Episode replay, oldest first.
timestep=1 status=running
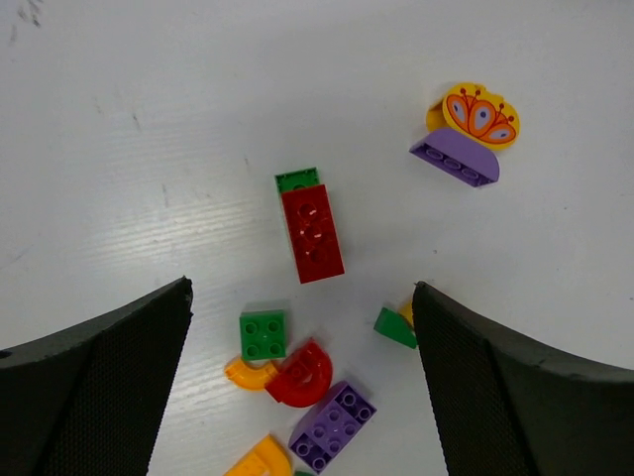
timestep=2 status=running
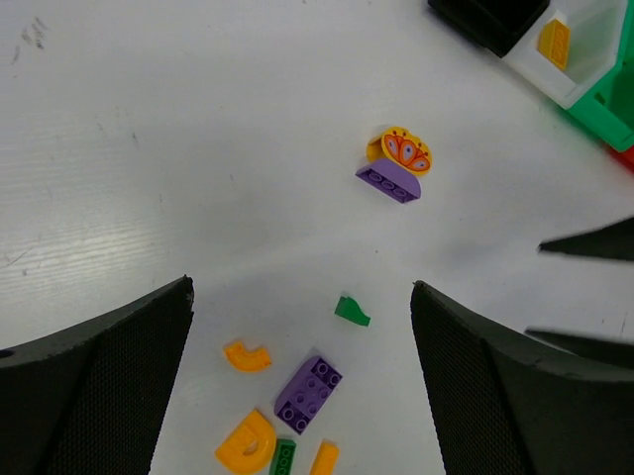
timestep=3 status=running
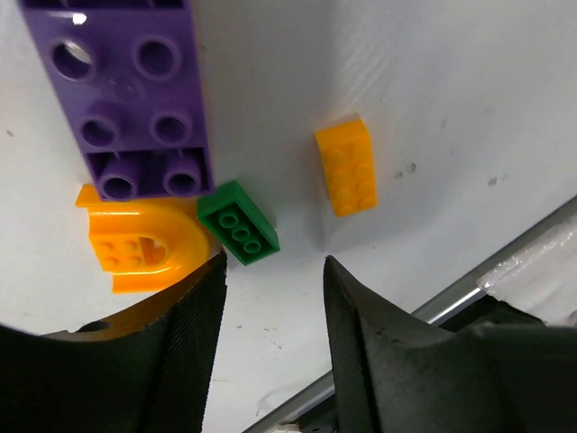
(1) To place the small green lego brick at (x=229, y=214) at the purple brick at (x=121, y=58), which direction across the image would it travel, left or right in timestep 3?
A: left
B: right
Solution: A
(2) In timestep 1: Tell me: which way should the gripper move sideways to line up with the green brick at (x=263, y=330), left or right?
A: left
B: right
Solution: A
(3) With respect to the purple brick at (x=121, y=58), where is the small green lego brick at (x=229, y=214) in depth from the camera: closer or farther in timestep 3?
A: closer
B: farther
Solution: B
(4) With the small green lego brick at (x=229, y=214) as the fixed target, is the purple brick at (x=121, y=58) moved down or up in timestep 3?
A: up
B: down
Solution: B
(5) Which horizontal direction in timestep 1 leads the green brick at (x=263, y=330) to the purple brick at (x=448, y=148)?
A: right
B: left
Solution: A
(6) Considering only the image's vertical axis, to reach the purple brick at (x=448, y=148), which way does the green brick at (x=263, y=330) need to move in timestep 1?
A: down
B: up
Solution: B
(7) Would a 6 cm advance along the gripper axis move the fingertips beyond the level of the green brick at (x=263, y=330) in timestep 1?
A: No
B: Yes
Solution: B
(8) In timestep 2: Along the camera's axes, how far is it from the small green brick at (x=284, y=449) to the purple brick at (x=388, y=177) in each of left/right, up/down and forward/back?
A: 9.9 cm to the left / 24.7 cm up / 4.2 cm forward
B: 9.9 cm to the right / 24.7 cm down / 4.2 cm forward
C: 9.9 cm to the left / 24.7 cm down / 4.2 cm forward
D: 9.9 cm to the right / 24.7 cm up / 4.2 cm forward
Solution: D
